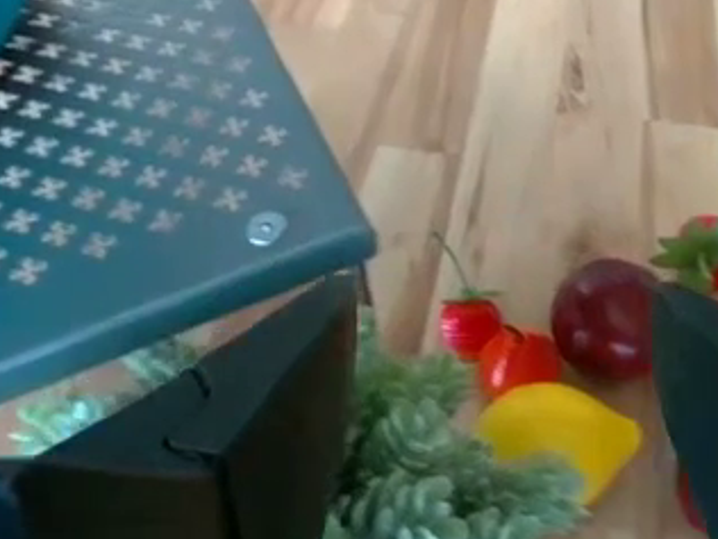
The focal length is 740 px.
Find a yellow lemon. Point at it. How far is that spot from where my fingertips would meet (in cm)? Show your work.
Where the fingertips would meet: at (507, 326), depth ≈ 11.0 cm
Yellow lemon: at (548, 419), depth ≈ 25.6 cm
Ahead = object depth - fingertip depth = 25.6 - 11.0 = 14.6 cm
Right of the fingertips ≈ 2.8 cm
Down from the fingertips ≈ 5.8 cm
Total distance = √(ahead² + right² + down²) = √(14.6² + 2.8² + 5.8²) = 16.0 cm
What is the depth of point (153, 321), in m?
0.17
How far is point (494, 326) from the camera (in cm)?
30.0
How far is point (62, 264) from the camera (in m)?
0.17
